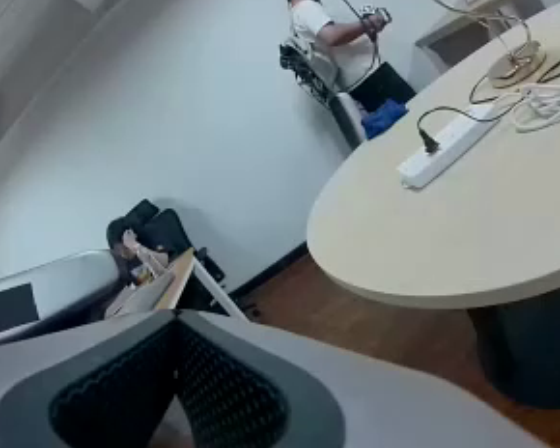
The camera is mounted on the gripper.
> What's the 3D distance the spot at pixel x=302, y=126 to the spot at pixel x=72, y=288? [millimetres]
around 2141 mm
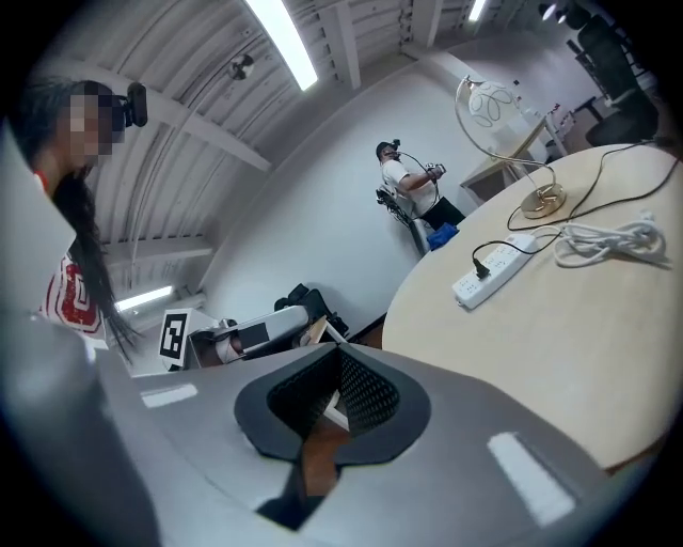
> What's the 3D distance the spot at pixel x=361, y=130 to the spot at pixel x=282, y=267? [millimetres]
around 2118 mm
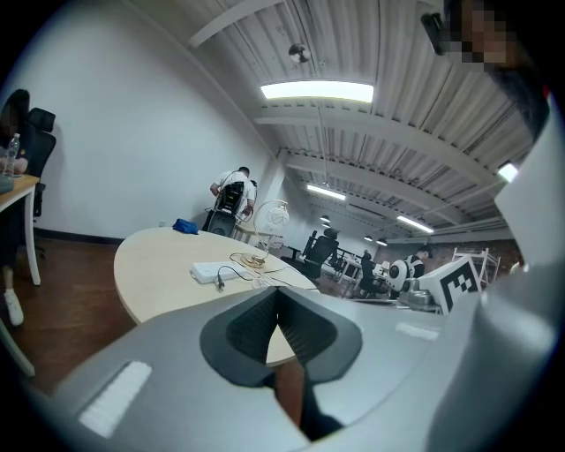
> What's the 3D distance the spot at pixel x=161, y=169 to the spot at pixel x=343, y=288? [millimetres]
around 4274 mm
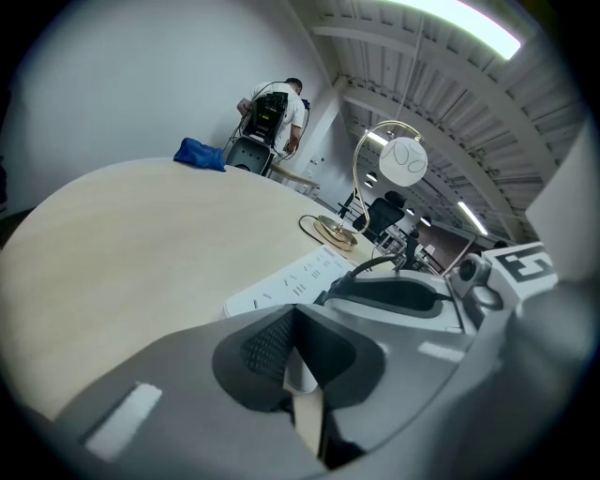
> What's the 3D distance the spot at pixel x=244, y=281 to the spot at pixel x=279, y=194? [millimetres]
around 427 mm
